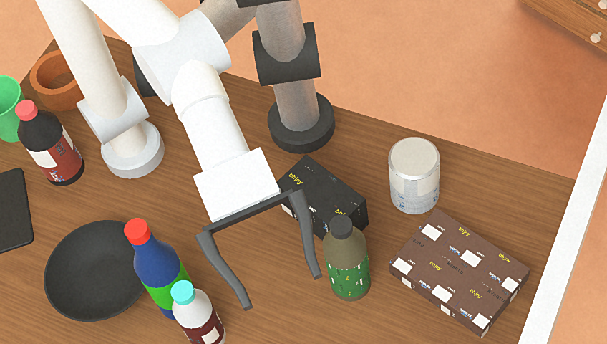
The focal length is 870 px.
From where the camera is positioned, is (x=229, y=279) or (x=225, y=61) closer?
(x=229, y=279)

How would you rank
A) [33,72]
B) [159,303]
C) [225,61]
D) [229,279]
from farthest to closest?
[33,72] → [159,303] → [225,61] → [229,279]

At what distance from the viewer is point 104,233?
134.6 centimetres

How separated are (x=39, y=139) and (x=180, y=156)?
230 millimetres

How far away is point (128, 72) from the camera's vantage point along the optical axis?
1.54 meters

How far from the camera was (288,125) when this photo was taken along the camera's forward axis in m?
1.39

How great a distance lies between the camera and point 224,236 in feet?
4.42

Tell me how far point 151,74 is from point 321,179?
40.8 centimetres

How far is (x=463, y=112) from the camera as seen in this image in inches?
94.68

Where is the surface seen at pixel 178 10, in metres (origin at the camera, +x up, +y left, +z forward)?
(0.510, 0.395, 2.740)

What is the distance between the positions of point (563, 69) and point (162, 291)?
1.62 meters

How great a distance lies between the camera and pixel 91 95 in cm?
123.9

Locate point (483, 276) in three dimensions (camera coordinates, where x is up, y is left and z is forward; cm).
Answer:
(-14.6, -25.3, 122.0)

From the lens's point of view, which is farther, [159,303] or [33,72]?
[33,72]

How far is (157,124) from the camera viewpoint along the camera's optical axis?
4.845 feet

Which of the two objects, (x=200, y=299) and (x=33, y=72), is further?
(x=33, y=72)

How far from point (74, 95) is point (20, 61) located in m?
1.32

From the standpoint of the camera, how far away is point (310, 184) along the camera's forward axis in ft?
4.21

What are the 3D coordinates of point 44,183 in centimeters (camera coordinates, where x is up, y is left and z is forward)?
(-2.0, 42.9, 144.0)

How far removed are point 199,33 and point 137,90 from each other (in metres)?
0.61

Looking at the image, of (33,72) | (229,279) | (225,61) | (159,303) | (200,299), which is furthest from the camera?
(33,72)

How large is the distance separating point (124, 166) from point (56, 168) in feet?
0.35

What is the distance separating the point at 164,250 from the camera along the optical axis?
115.7 centimetres
